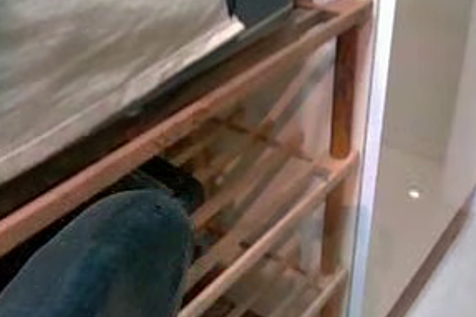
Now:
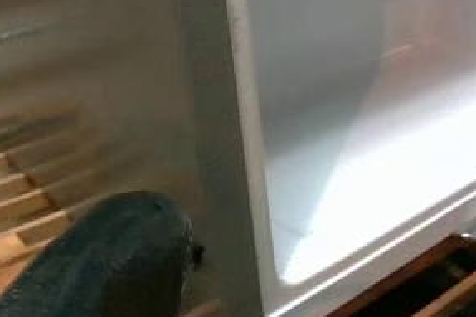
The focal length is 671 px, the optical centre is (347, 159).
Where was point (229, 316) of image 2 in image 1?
out of view
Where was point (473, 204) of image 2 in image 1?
hidden
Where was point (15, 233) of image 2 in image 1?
out of view
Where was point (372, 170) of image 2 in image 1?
out of view
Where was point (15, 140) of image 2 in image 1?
out of view
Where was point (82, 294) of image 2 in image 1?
on the gripper
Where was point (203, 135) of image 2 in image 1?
out of view
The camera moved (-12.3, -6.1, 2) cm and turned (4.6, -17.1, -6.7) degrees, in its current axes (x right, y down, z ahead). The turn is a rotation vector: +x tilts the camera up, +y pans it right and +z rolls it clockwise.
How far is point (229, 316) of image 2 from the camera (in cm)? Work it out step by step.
Same point in image 1: out of view, so can't triangulate
Depth by eye ≈ 33.7 cm
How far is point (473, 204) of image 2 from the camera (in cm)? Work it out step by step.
Same point in image 1: hidden, so can't triangulate
Depth by eye ≈ 45.7 cm
